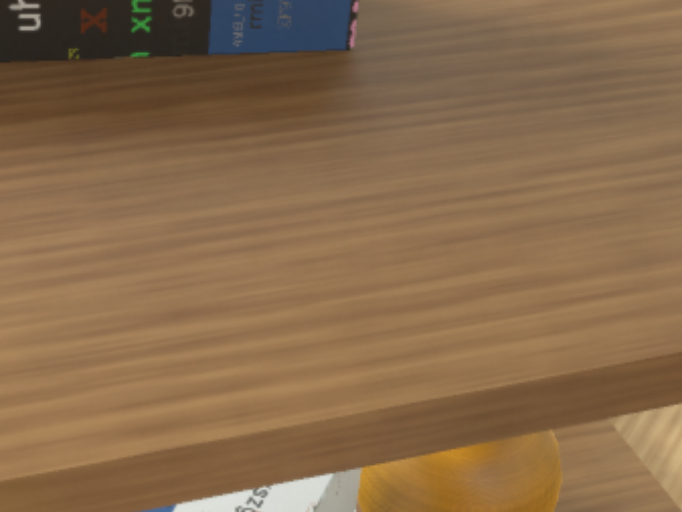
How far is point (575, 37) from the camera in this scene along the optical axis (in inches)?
23.37

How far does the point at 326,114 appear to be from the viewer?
54.0cm

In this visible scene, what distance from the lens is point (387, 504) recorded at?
2.303ft

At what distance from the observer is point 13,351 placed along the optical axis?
43.6cm

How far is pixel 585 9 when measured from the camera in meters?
0.611

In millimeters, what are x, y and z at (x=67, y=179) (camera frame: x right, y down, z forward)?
(-73, -21, 499)

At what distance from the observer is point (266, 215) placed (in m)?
0.493

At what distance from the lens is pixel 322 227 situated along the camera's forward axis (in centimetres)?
49.1

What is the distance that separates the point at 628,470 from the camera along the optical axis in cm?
79.6

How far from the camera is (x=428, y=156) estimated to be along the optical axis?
52.5cm
